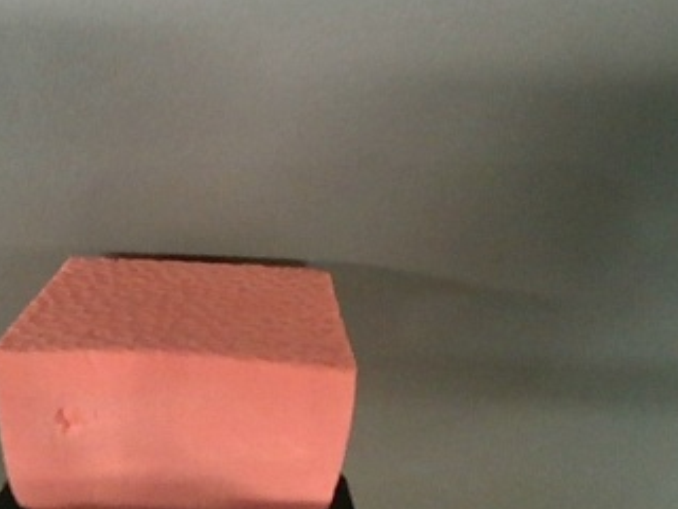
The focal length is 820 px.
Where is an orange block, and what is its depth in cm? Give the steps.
Position in the image: (176, 395)
Edge pixels: (8, 466), (336, 482)
Span in the image = sqrt((336 - 8)^2 + (482 - 466)^2) = 328 px
Real span: about 5.3 cm
Distance = focal length * real span / span in the image = 820 * 5.3 / 328 = 13.2 cm
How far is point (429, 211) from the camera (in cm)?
19.4
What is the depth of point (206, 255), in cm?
19.8
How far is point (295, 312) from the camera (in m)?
0.149
